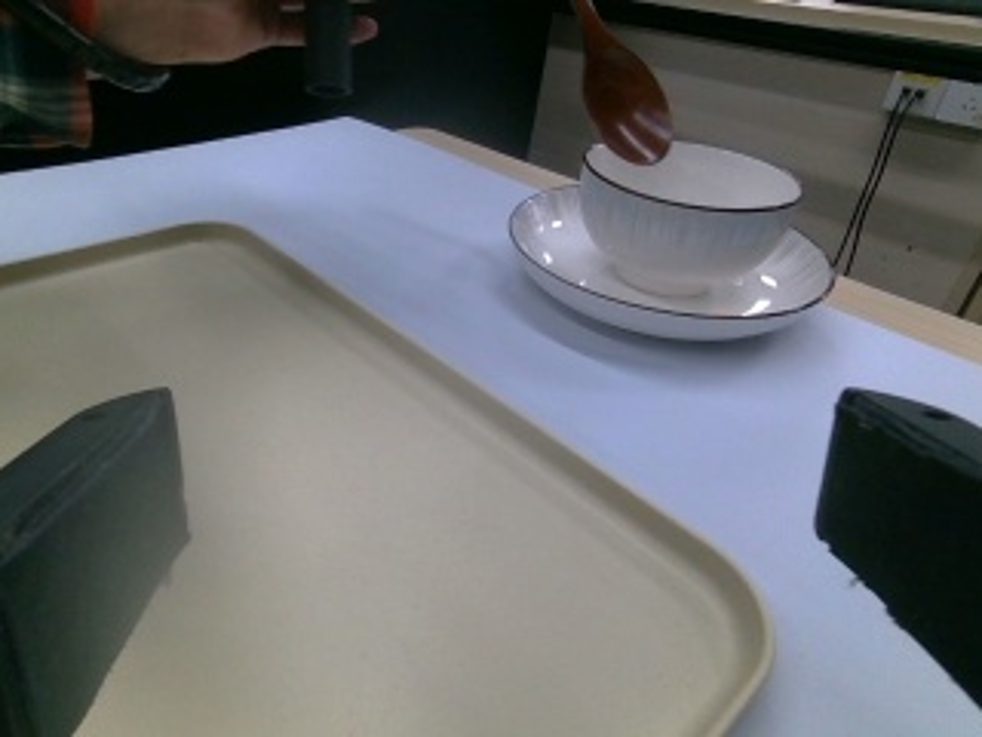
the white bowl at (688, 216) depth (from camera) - 314 mm
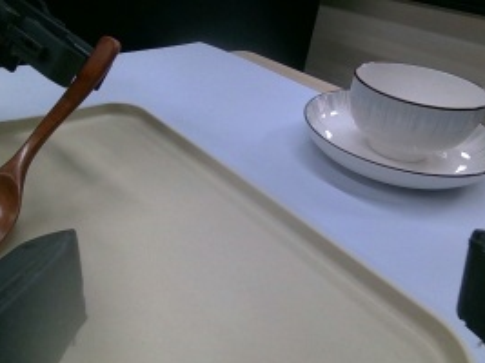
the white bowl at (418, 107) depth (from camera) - 297 mm
